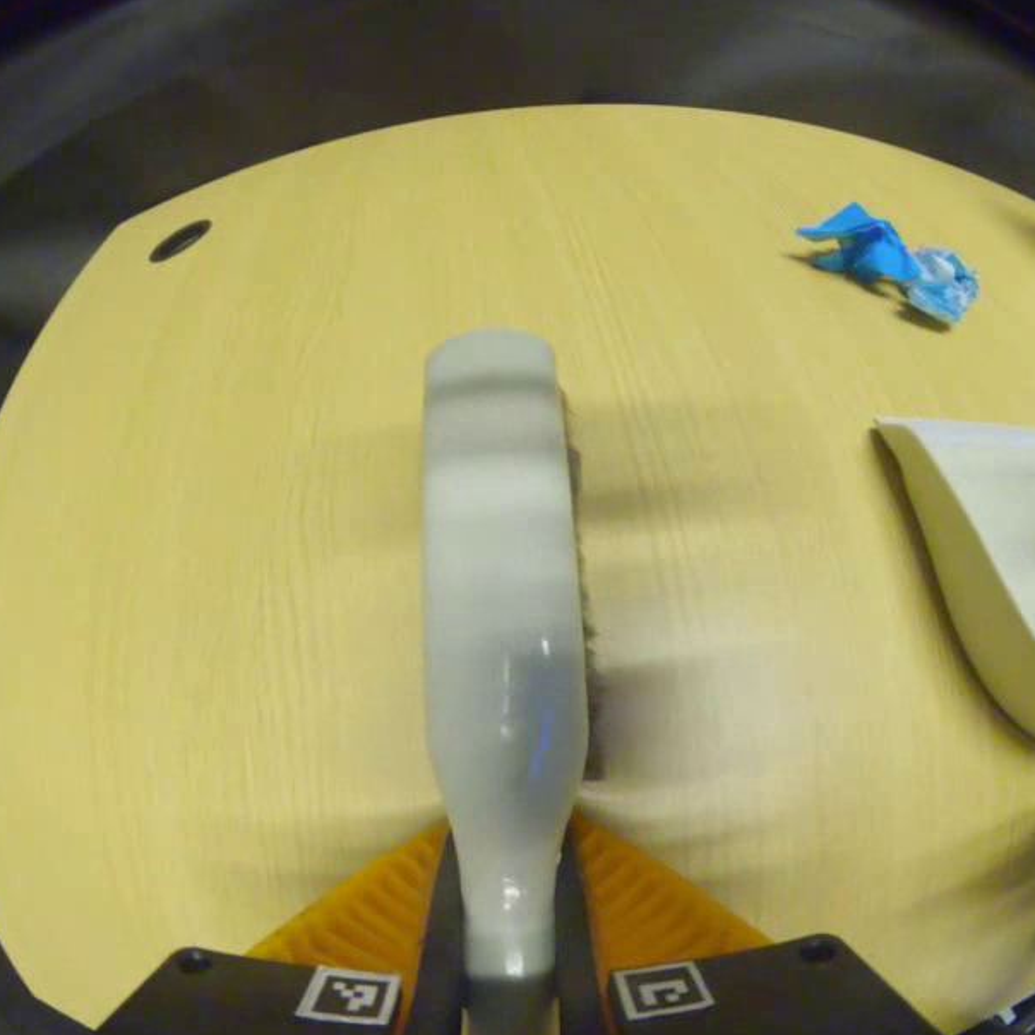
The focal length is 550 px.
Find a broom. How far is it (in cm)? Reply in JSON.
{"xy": [502, 588], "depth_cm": 12.6}
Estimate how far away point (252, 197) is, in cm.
29.1
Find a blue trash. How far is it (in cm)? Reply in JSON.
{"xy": [886, 259], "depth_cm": 17.5}
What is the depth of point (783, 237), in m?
0.214
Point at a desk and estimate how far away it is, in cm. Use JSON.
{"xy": [177, 556], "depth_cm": 19.8}
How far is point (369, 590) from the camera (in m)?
0.181
